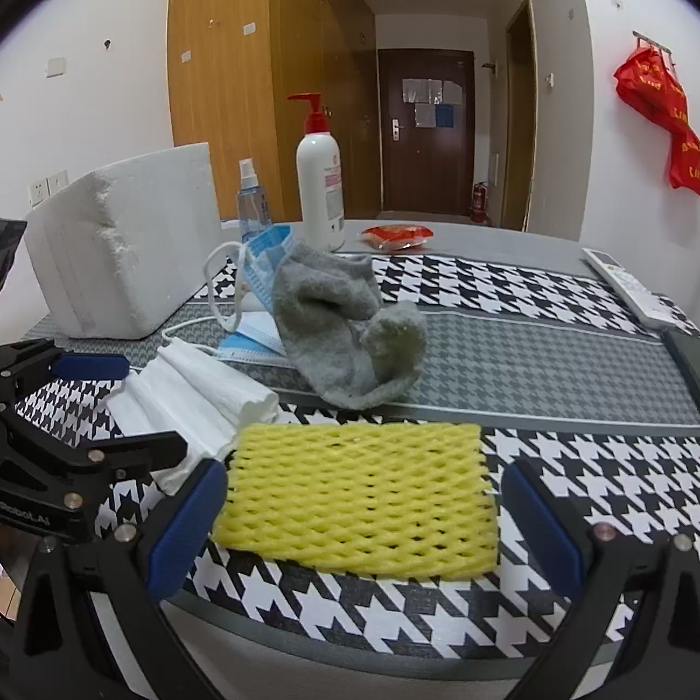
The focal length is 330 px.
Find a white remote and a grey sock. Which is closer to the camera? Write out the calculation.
White remote: pixel (642, 302), depth ≈ 23.9 cm
Grey sock: pixel (346, 324), depth ≈ 19.0 cm
Comparison: 19.0 < 23.9
Answer: grey sock
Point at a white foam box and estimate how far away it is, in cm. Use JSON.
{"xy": [119, 246], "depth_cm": 19.9}
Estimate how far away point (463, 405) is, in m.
0.178
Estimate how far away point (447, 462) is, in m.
0.130
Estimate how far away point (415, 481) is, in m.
0.125
